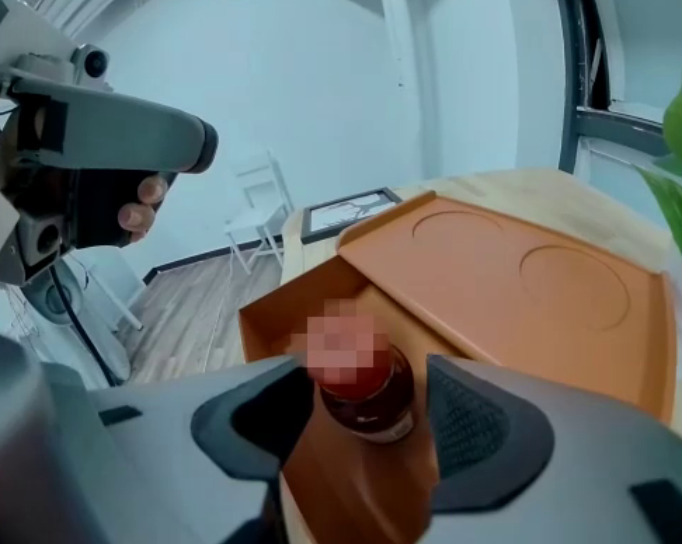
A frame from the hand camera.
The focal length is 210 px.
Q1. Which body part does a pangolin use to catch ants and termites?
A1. A pangolin catches ants and termites with its long, sticky tongue.

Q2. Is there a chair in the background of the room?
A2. Yes, there is.

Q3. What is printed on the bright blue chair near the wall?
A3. The chair is white, not bright blue.

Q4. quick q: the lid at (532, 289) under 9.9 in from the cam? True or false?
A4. True.

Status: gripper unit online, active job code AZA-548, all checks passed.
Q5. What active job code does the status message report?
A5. AZA-548

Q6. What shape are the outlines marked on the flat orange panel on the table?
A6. Round, like circles

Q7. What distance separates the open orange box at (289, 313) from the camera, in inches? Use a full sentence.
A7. The distance between the lens and the open orange box at (289, 313) is 7.9 in.

